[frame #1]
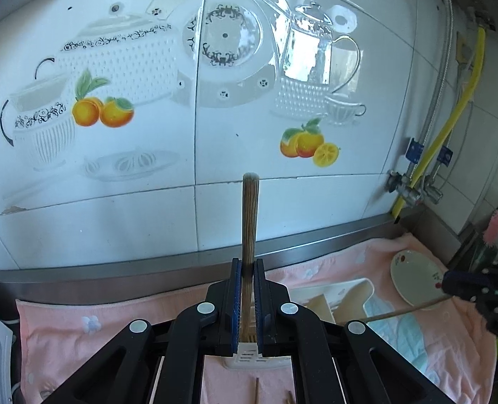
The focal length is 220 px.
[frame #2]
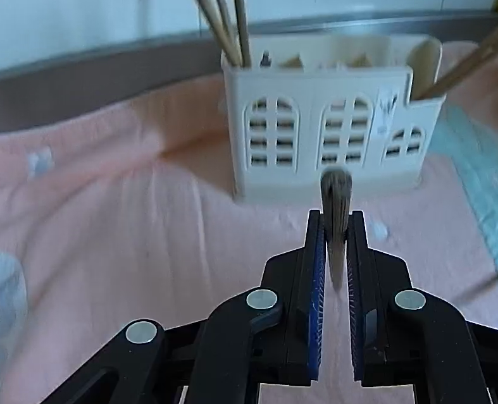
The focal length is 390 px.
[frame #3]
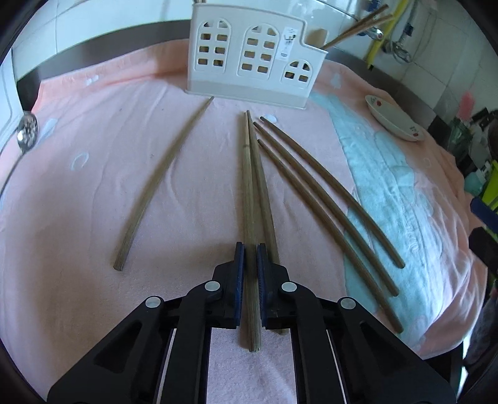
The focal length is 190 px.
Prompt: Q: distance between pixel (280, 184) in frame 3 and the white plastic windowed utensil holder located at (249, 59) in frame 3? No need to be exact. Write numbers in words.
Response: Seven inches

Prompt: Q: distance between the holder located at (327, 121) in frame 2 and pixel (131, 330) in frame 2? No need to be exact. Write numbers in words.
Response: Ten inches

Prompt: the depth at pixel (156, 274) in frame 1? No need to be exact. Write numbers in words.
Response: Eleven inches

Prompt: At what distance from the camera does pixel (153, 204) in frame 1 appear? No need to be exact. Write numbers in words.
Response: Nine inches

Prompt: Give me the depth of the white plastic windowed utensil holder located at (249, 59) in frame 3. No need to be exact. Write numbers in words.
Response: Eight inches

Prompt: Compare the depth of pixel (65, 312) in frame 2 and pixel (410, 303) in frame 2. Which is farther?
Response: Pixel (65, 312) in frame 2

